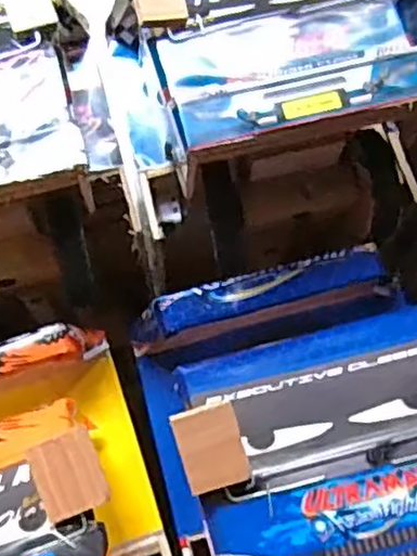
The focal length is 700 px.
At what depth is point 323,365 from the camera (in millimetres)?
258

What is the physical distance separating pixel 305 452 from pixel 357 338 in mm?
53

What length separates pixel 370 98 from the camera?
0.857 ft

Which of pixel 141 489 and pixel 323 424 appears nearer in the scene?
pixel 323 424

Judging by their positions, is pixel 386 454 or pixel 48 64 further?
pixel 48 64

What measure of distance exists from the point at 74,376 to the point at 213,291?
0.262 ft

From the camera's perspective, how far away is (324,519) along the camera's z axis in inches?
8.88

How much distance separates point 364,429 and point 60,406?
0.355 ft

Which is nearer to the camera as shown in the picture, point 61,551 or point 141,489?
point 61,551

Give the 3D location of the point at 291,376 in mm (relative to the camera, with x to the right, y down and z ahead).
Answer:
(30, 35, 256)

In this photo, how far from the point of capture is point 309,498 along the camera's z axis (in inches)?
8.95

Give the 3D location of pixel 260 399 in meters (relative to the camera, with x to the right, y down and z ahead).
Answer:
(0.018, 0.042, 0.249)

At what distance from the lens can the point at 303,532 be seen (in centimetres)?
22.4

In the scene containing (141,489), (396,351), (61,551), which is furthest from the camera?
(141,489)

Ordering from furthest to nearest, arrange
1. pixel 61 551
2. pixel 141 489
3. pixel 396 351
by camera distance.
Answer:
pixel 141 489 > pixel 396 351 > pixel 61 551

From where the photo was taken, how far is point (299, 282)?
0.986ft

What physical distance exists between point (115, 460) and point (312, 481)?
0.110m

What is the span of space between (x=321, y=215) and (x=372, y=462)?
0.394 ft

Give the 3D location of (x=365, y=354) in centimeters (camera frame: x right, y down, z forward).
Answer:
(5.7, 2.8, 25.9)

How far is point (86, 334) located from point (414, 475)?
0.481 ft

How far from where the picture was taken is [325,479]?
0.229 metres

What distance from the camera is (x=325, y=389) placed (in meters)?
0.251

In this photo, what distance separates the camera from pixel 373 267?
1.000 feet
